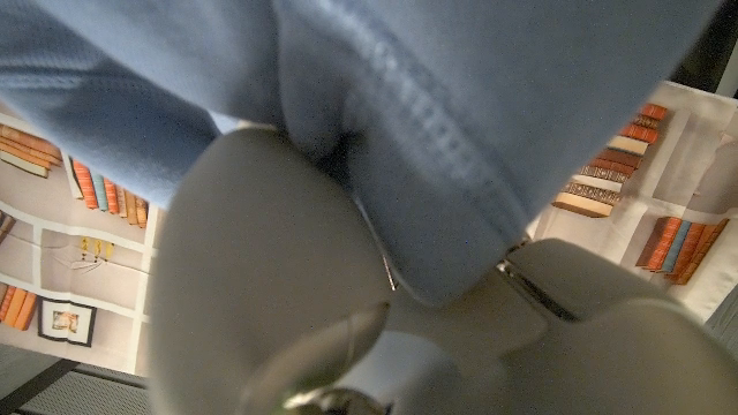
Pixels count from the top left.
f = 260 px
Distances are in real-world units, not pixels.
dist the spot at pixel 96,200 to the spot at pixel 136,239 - 100 millimetres
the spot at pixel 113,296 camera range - 532 millimetres
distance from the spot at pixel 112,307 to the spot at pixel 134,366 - 132 millimetres
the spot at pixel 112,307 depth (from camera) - 536 millimetres
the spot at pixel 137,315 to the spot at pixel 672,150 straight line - 1106 millimetres
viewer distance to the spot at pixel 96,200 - 499 millimetres
